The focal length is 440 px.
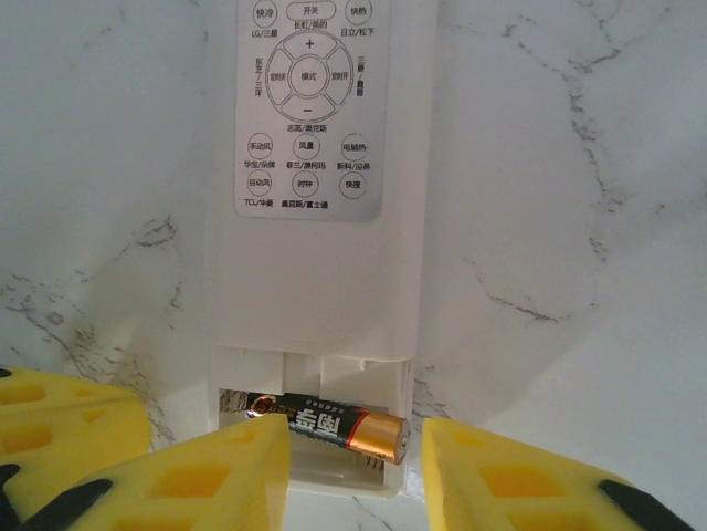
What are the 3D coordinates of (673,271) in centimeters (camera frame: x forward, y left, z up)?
(10.7, -8.0, -0.1)

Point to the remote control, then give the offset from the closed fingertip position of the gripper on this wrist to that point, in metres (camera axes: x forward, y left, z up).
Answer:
[315,277], offset (0.010, 0.010, 0.034)

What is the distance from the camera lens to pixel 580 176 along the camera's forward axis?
0.356ft

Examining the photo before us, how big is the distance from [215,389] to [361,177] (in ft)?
0.219

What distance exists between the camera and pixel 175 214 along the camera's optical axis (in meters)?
0.126

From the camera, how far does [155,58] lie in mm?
122

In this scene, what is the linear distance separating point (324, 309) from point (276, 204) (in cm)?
2.7

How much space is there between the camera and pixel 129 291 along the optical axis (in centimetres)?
13.0

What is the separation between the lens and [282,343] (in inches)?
4.18

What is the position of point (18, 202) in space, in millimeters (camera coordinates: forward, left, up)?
(134, 104, 20)

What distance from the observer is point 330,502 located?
12.7 centimetres

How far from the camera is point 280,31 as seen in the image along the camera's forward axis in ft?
0.323

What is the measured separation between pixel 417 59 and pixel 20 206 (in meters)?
0.126

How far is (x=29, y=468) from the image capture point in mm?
89

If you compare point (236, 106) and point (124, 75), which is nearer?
point (236, 106)

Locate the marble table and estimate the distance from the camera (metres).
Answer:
[530, 166], 0.110 metres

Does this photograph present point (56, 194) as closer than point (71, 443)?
No

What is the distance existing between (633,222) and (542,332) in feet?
0.115
